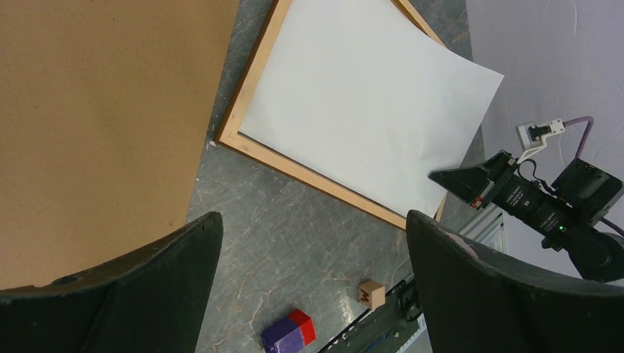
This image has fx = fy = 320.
Q: Is the plain brown backing board near <111, 64> within a radius of 40 cm around the gripper fingertips? Answer yes or no.
A: yes
